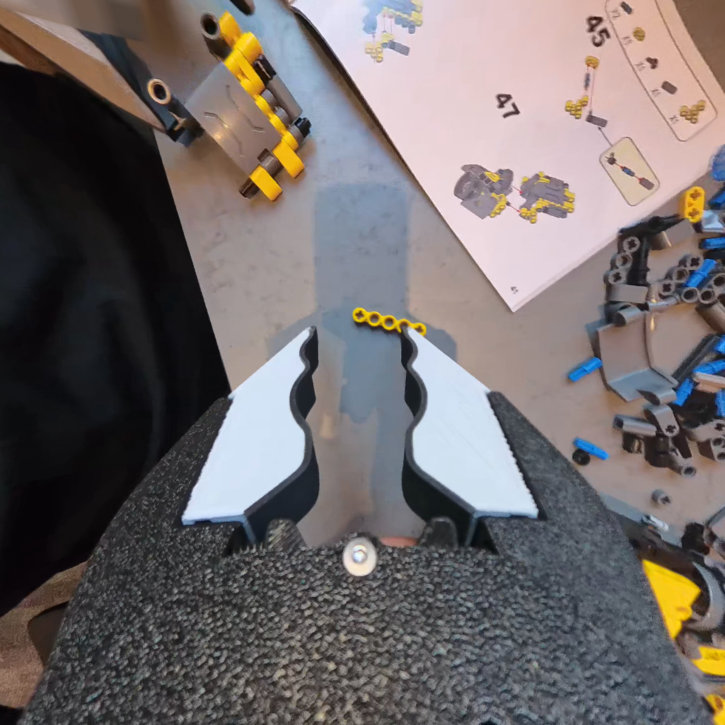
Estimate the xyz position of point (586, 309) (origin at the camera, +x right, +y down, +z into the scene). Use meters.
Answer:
(0.114, -0.027, 0.155)

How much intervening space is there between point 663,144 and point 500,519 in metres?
0.191

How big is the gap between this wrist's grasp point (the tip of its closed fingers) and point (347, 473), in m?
0.083

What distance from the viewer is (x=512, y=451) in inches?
3.00

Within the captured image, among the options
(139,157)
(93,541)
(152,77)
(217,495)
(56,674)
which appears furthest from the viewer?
(93,541)

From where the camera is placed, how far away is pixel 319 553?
0.052 metres

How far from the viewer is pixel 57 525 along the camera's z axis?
171 millimetres

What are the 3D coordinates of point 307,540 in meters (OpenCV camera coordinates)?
(-0.034, 0.109, 0.186)

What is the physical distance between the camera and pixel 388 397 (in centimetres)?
17.0

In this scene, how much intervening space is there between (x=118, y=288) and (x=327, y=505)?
6.59 inches

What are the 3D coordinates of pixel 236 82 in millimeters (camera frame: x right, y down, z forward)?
(-54, -119, 129)

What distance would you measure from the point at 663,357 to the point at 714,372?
23 millimetres

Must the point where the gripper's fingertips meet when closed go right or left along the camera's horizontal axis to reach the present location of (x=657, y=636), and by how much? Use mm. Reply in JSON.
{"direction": "right", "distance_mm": 45}

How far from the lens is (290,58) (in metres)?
0.149

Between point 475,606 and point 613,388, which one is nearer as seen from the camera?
point 475,606

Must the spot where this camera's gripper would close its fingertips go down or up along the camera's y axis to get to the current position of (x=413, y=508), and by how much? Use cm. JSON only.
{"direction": "down", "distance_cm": 5.1}

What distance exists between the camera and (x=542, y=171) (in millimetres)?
147

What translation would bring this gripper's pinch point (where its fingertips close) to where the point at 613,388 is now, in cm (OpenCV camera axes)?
(12.7, 2.7, 0.0)

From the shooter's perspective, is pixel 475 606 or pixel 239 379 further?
pixel 239 379

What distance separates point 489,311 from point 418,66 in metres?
0.116

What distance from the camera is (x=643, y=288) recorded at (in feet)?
0.475

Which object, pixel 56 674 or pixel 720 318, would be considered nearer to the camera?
pixel 56 674

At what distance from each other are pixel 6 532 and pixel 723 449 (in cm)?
35.3

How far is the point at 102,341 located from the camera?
0.158 metres

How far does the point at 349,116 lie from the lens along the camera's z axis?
0.495 ft

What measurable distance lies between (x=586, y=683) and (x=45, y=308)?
8.46 inches

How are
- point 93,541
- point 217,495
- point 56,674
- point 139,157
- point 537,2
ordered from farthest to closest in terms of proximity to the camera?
point 93,541 > point 139,157 > point 537,2 > point 217,495 > point 56,674
